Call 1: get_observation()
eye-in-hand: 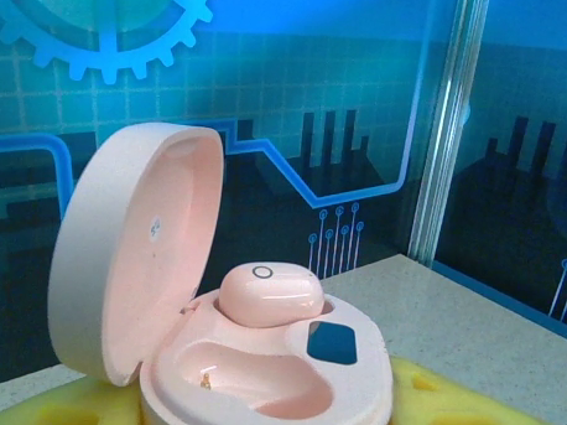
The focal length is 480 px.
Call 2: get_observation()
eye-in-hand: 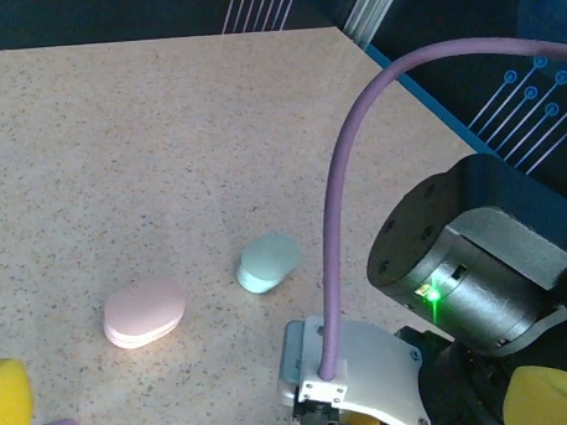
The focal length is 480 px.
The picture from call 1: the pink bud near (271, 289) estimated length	2.0 cm
